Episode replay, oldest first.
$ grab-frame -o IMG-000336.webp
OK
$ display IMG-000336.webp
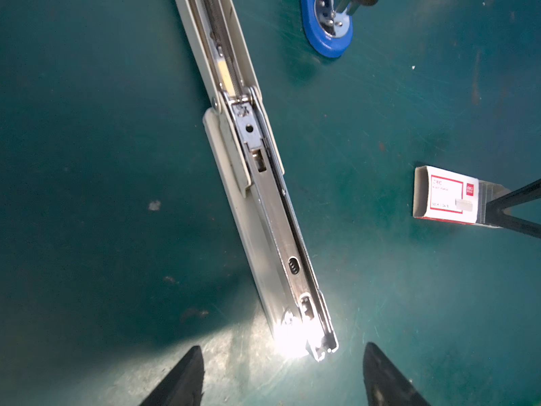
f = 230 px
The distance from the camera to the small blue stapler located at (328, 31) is 161 mm.
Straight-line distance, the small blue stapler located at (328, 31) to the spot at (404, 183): 120 mm.
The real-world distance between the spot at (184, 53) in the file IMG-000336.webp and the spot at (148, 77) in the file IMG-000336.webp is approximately 25 mm.
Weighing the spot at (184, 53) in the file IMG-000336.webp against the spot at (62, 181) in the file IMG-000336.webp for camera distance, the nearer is the spot at (62, 181) in the file IMG-000336.webp.
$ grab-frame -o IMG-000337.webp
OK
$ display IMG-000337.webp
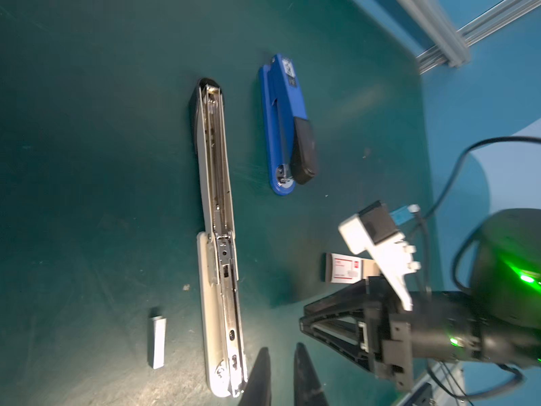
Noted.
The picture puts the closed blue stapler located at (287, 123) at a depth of 261 mm.
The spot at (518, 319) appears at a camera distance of 140 mm.
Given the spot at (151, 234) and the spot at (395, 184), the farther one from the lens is the spot at (395, 184).
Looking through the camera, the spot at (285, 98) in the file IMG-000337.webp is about 265 mm away.
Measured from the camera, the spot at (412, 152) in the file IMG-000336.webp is 190 mm away.
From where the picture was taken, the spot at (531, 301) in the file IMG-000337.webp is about 131 mm away.
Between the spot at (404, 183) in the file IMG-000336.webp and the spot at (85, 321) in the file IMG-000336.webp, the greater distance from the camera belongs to the spot at (404, 183) in the file IMG-000336.webp.
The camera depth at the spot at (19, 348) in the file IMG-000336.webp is 105 mm.
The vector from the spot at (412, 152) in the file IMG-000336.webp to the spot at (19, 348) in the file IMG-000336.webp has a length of 270 mm.
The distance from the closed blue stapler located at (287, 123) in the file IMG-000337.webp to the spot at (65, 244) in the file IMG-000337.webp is 220 mm.
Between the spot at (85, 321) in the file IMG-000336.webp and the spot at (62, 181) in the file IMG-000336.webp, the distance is 65 mm.
